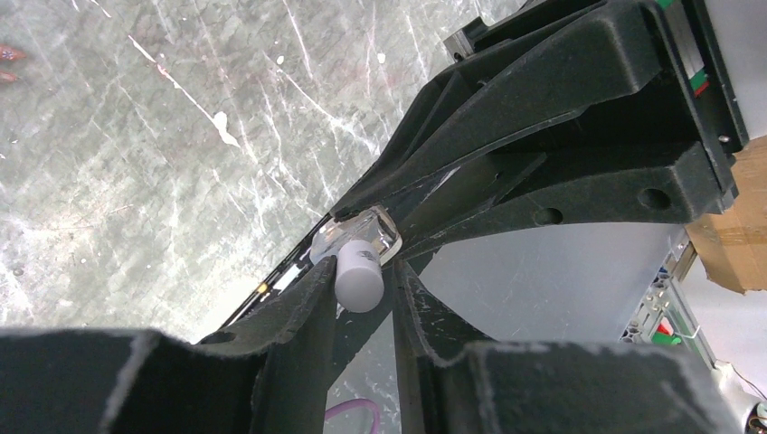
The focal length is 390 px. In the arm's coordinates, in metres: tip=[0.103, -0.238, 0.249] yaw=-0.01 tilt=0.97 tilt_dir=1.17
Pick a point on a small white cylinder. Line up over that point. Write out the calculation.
Small white cylinder: pixel (358, 267)
Spot straight below the gripper: (249, 232)
Gap right in the picture ≈ -0.016 m, ignoring height (the point only appears right of the landing spot because of the viewpoint)
Gap up in the picture ≈ 0.004 m
Picture right, in the arm's axes = (cos(yaw), sin(yaw)) = (cos(-0.01), sin(-0.01)) = (1.000, -0.010)
Picture up, in the arm's axes = (-sin(yaw), cos(yaw)) = (0.010, 1.000)
Move = gap right * picture right + gap up * picture up = -0.016 * (1.000, -0.010) + 0.004 * (0.010, 1.000) = (-0.016, 0.004) m
New position = tip + move = (0.103, -0.238) + (-0.016, 0.004) = (0.087, -0.234) m
Distance to move = sqrt((-0.016)^2 + 0.004^2) = 0.016 m
Lined up before moving (within 0.02 m)? 0.016 < 0.02, so yes
